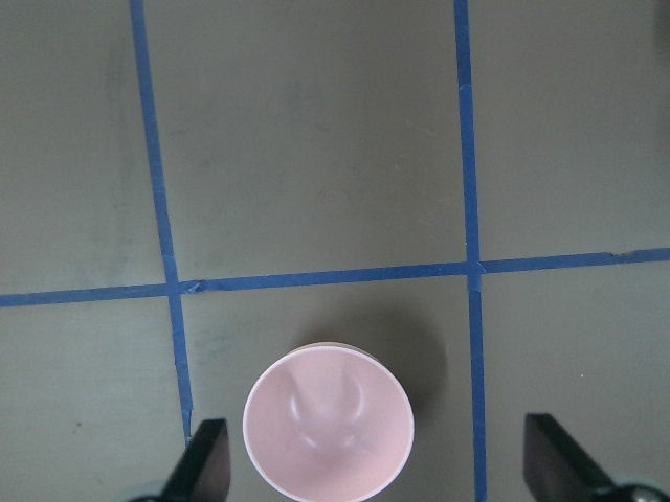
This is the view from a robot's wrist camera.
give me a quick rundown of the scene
A pale pink bowl-like container sits on a grey surface divided up by blue tape-like lines. Two dark gripper fingers show at the bottom edge, one on either side of it. The rest of the surface in view looks clear.

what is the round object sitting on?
It's sitting on a flat grey surface marked with blue lines.

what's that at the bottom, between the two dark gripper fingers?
It's a round pink bowl or cup seen from above.

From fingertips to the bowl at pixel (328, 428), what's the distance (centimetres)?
24.5

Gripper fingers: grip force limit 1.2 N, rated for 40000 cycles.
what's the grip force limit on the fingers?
1.2 N

